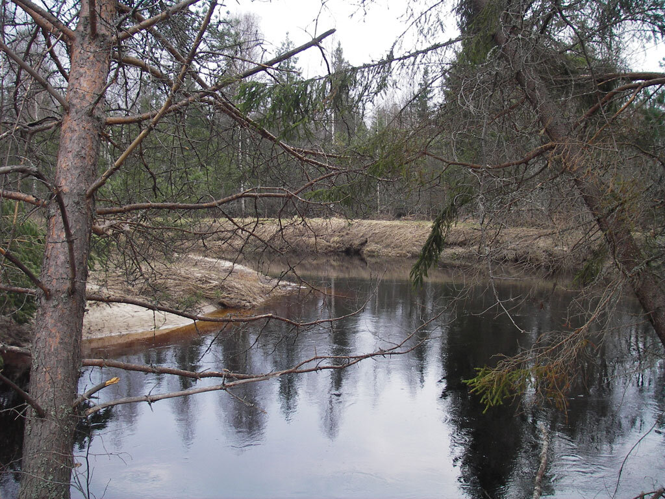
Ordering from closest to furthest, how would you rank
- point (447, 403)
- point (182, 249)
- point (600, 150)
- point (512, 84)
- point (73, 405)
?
point (73, 405)
point (182, 249)
point (600, 150)
point (512, 84)
point (447, 403)

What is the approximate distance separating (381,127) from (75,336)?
5.01m

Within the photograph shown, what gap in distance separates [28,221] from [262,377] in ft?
17.0

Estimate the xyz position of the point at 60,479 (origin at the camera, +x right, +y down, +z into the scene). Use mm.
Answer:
(-1424, 1206, 2830)

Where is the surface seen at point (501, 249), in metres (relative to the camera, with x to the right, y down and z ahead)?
(1.74, 0.00, 5.55)

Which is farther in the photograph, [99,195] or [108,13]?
[99,195]

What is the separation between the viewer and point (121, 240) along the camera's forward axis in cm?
515

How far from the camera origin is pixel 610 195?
5.20 meters

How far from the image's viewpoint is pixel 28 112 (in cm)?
398

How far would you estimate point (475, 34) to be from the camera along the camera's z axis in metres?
6.81

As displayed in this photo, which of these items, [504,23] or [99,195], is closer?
[99,195]

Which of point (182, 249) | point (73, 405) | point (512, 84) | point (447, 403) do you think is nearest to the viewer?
point (73, 405)

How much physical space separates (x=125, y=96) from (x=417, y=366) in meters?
8.33

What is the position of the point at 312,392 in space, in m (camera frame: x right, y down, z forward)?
(-0.36, 2.50, 9.42)

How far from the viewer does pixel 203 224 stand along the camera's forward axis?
17.1ft

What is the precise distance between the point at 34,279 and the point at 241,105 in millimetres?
3566

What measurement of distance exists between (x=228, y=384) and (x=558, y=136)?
4.48 metres

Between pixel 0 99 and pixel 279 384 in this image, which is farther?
pixel 279 384

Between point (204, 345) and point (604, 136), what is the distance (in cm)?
890

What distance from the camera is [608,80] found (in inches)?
221

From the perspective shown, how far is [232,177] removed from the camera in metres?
5.37

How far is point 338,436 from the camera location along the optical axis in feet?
25.3

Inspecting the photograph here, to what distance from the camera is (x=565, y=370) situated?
5477mm
